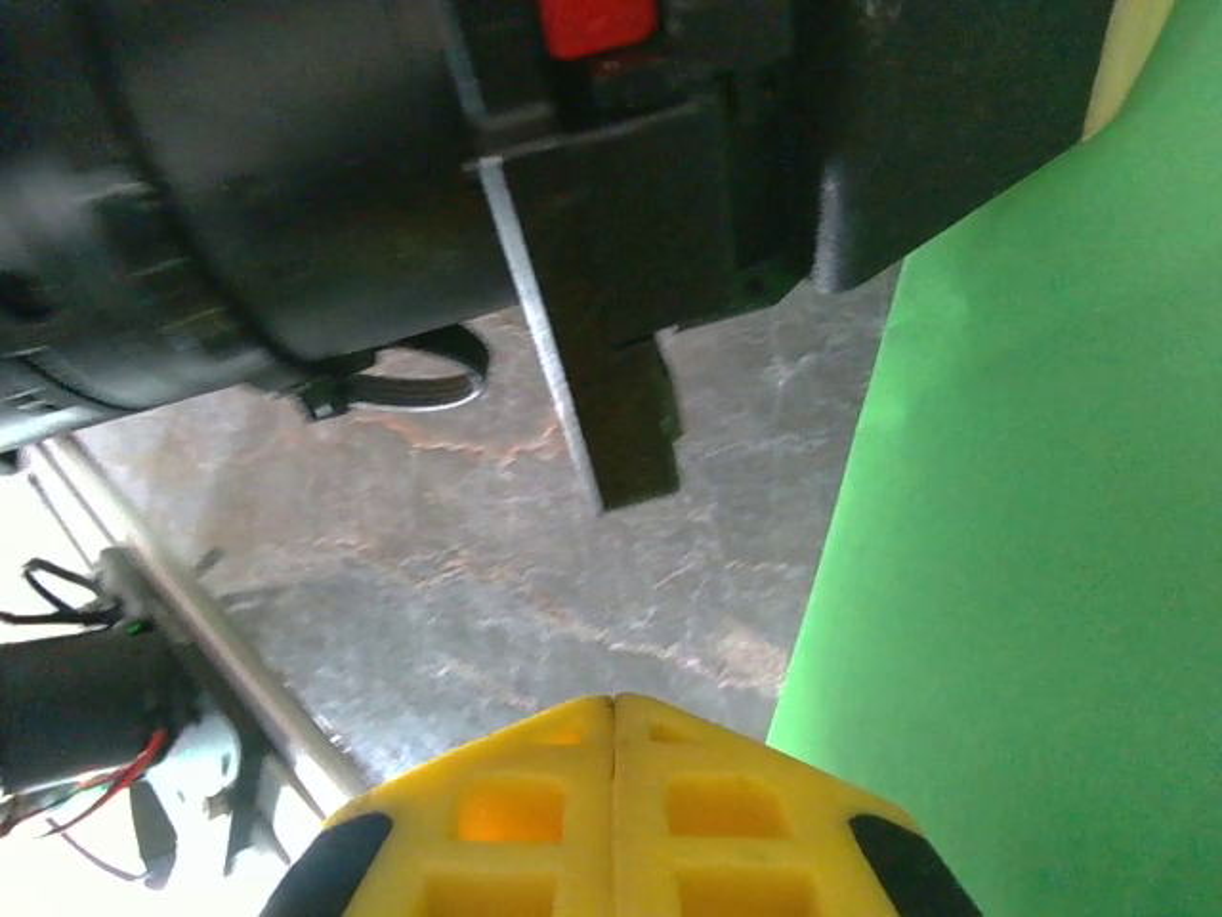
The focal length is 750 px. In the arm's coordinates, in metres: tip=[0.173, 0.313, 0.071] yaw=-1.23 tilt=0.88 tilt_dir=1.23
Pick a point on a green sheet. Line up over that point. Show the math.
Green sheet: pixel (1007, 669)
Going straight down, the gripper lands at: (833, 660)
Offset right in the picture: about 0.029 m
Offset up in the picture: about 0.004 m
Picture right, in the arm's axes = (cos(yaw), sin(yaw)) = (cos(-1.23), sin(-1.23)) = (0.334, -0.942)
Picture up, in the arm's axes = (-sin(yaw), cos(yaw)) = (0.942, 0.334)
Move = offset right * picture right + offset up * picture up = 0.029 * (0.334, -0.942) + 0.004 * (0.942, 0.334) = (0.013, -0.026) m
New position = tip + move = (0.173, 0.313) + (0.013, -0.026) = (0.186, 0.287) m
Distance to move = sqrt(0.013^2 + (-0.026)^2) = 0.029 m
Lined up before the move (within 0.02 m)? 0.029 >= 0.02, so no
